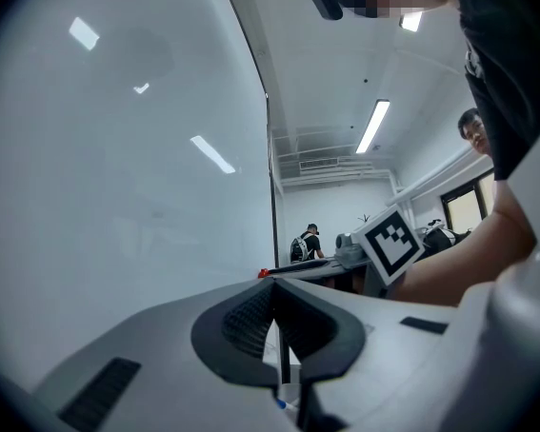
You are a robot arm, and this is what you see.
**Which one is more in the foreground, the spot at pixel (305, 271) or the spot at pixel (315, 157)?**
the spot at pixel (305, 271)

**Check whether the distance from the camera to the spot at pixel (349, 215) is below 7.6 meters. Write 1 for yes and 0 for no.**
1

**How far back from the lens is the spot at pixel (278, 159)? Answer in meters.**
3.42 meters

**what depth is the spot at pixel (271, 103) at
Answer in meters.**
2.12 meters

**Depth estimate for the spot at pixel (336, 205), please. Answer in meters.**
3.49 meters

**Depth estimate for the spot at pixel (372, 160), please. Answer in meters.**
3.14 meters

